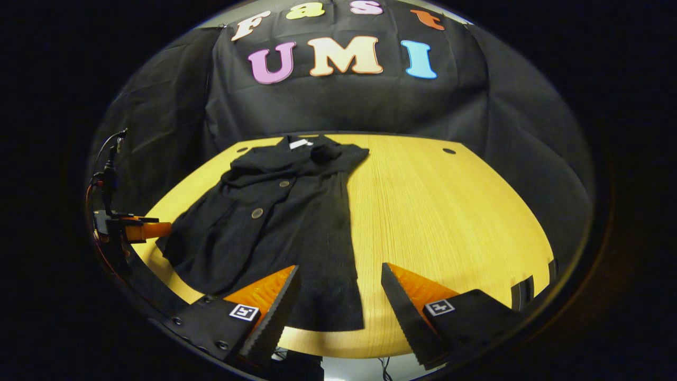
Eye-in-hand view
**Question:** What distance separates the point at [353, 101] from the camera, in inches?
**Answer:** I'd say 28.7 inches.

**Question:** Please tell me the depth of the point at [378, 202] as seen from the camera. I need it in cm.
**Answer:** 30.1 centimeters, roughly.

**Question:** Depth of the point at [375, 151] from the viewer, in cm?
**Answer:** 49.6 centimeters.

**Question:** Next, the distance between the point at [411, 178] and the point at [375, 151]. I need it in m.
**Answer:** roughly 0.189 meters

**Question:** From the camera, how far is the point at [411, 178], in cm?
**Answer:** I'd say 36.0 centimeters.

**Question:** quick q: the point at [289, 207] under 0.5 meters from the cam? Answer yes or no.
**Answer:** yes

